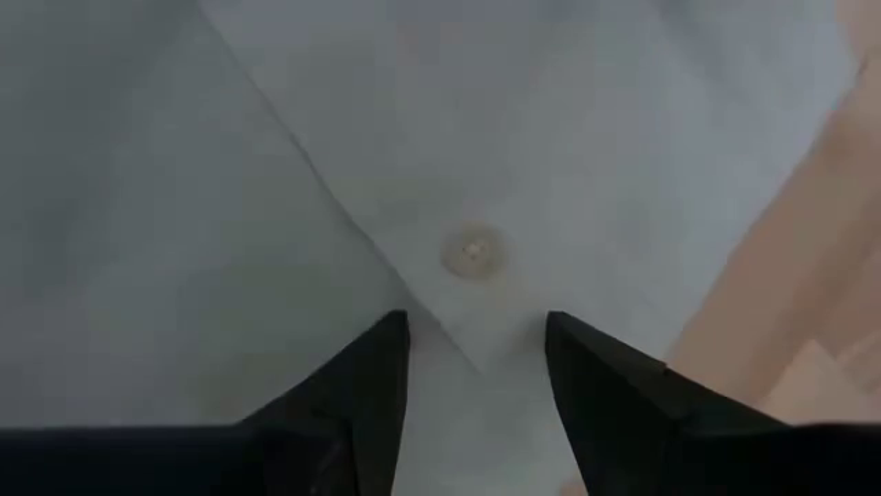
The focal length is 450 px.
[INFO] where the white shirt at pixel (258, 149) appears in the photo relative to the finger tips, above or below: above
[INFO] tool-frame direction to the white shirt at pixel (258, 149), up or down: up
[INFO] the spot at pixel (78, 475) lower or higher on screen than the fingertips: lower
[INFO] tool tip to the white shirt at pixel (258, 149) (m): 0.072
